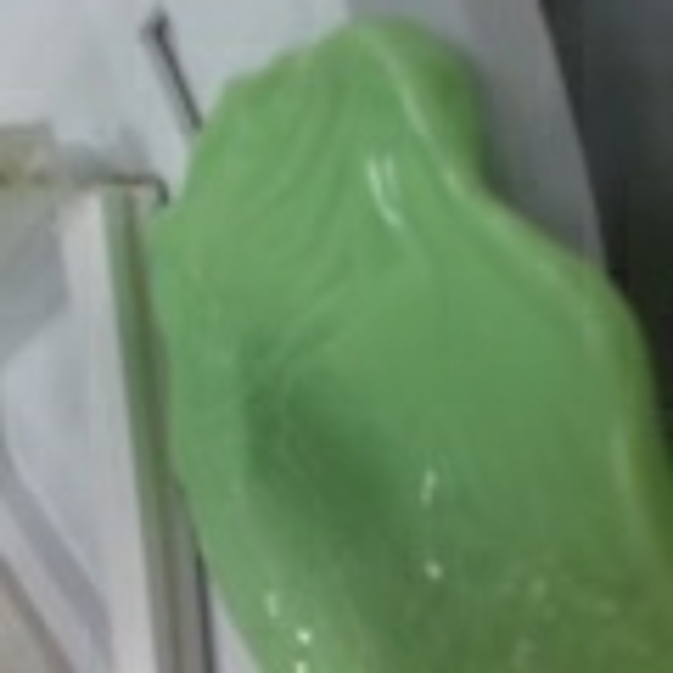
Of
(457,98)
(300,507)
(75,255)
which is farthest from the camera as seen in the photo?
(75,255)

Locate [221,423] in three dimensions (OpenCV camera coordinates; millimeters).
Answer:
(-15, 6, 88)

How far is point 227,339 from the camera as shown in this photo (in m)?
0.082

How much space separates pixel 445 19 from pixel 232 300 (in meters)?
0.031

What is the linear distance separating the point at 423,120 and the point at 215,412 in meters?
0.045

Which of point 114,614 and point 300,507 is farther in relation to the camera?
point 114,614

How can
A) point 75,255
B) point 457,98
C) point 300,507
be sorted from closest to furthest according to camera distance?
point 457,98 → point 300,507 → point 75,255

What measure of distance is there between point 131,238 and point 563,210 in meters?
0.051

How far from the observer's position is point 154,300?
0.096 meters

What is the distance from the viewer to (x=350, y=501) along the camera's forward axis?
70 mm

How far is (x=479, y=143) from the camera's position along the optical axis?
5.3 cm

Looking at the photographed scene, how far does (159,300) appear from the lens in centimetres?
9.5

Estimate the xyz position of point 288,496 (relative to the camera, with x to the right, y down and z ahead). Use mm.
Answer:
(-7, 12, 79)

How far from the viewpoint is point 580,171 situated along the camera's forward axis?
0.068m

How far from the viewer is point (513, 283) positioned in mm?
49

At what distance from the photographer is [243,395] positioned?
82 mm

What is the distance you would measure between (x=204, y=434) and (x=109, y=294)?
20 mm

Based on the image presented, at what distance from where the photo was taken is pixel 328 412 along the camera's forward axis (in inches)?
2.73

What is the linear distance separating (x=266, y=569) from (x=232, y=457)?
1.2 centimetres

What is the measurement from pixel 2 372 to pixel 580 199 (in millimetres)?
99

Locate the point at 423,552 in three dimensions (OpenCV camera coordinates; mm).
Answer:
(4, 14, 63)

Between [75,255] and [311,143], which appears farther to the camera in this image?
[75,255]
